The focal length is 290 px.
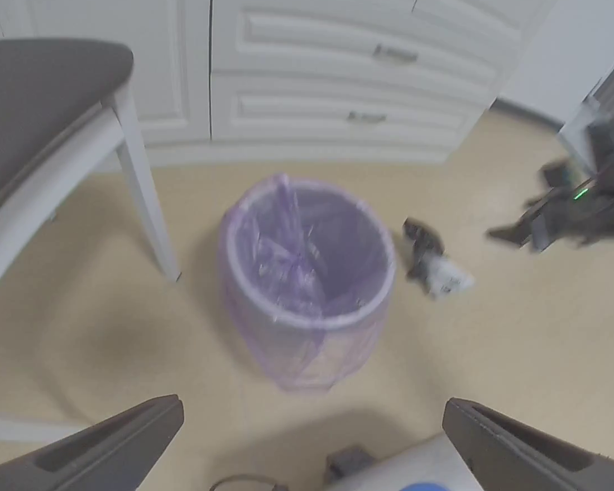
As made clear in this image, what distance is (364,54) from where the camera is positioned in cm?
56.8

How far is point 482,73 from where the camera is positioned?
0.648 meters

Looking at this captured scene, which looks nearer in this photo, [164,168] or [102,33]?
[102,33]

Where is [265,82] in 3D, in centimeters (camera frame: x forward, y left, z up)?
(58.3, 9.0, 35.4)

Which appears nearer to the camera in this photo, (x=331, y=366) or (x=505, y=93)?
(x=331, y=366)

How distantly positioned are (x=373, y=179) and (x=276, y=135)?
31.7 centimetres

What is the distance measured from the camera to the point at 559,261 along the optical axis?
34.68 inches

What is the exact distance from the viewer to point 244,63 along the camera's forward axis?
1.740ft

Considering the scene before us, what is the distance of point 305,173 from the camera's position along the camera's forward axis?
802mm

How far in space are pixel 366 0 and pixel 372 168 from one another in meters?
0.486

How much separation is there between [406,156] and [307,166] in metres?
0.338

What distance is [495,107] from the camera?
150.3 centimetres

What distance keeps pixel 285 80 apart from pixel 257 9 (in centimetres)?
16.8

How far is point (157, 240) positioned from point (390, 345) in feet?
1.610

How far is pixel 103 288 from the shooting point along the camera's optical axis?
1.666ft

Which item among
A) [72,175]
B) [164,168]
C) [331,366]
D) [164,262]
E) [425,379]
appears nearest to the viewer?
[72,175]

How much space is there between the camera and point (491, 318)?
669 millimetres

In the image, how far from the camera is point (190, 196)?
676 millimetres

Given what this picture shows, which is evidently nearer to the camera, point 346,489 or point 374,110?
point 346,489

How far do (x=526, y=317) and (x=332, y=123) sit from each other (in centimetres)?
77.2

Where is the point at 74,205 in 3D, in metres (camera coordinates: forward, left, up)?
(0.593, 0.569, 0.106)

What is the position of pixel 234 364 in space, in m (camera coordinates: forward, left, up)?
(0.493, 0.133, -0.215)

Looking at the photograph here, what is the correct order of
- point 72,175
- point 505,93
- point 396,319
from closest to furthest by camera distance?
1. point 72,175
2. point 396,319
3. point 505,93
